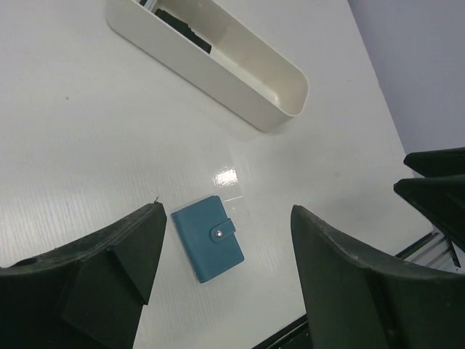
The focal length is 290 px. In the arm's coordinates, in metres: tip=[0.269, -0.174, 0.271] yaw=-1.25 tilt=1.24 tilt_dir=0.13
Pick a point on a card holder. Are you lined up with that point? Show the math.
Card holder: pixel (205, 229)
Spot straight below the gripper: (132, 240)
Offset right in the image: about 0.095 m
Offset up in the image: about 0.019 m
Image right, in the arm's axes = (cos(yaw), sin(yaw)) = (cos(-1.25), sin(-1.25)) = (0.315, -0.949)
Image up, in the arm's axes = (-sin(yaw), cos(yaw)) = (0.949, 0.315)
Move = offset right * image right + offset up * image up = 0.095 * (0.315, -0.949) + 0.019 * (0.949, 0.315) = (0.048, -0.084) m
Target = tip + move = (0.269, -0.174) + (0.048, -0.084) = (0.317, -0.258) m
Distance to move = sqrt(0.048^2 + (-0.084)^2) = 0.097 m
Lined up (within 0.02 m)? 0.097 >= 0.02, so no
